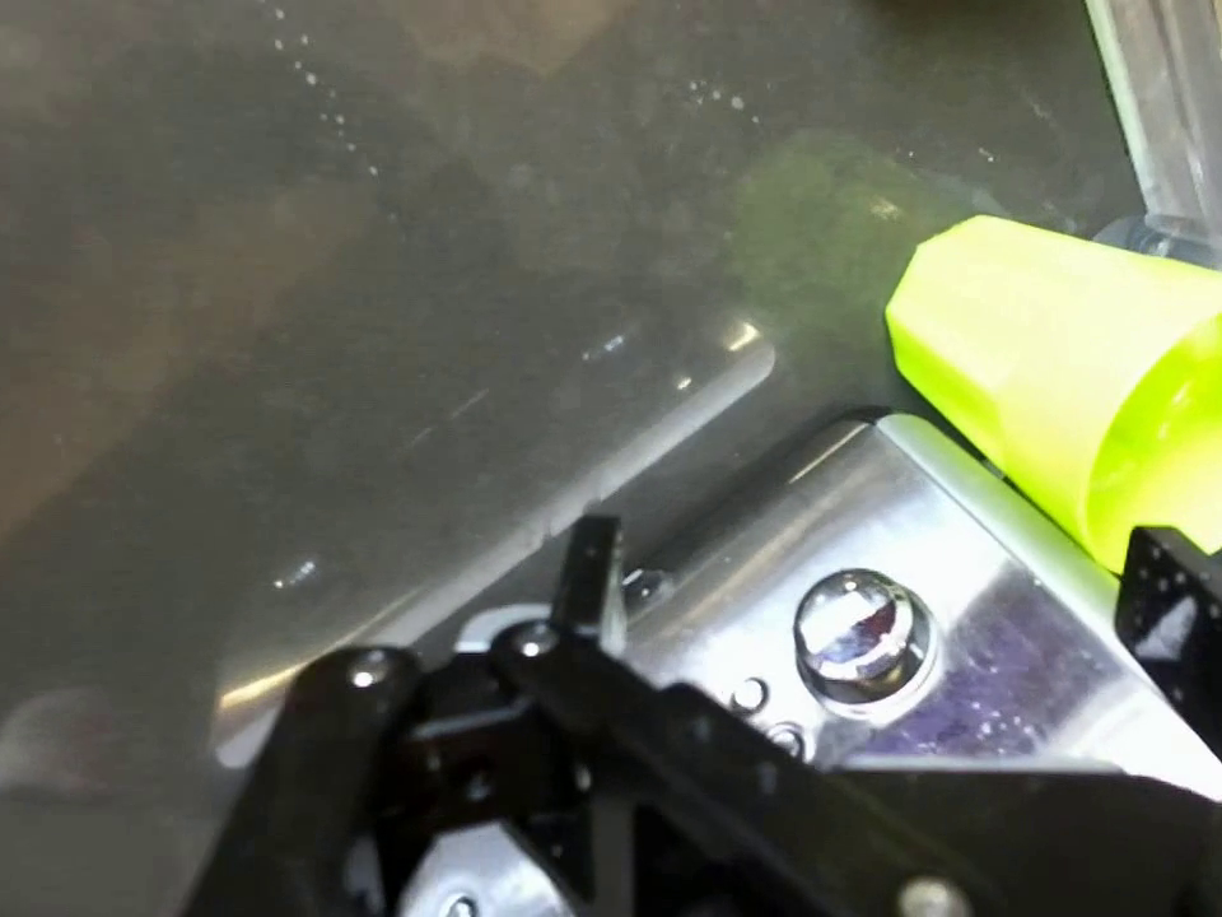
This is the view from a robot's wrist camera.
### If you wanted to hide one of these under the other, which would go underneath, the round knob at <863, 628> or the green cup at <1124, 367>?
The round knob.

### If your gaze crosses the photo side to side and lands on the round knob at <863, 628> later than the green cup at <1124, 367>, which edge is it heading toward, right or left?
Left.

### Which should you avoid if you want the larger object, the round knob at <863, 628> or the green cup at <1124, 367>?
The round knob.

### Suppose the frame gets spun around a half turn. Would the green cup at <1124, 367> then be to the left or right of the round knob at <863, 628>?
Left.

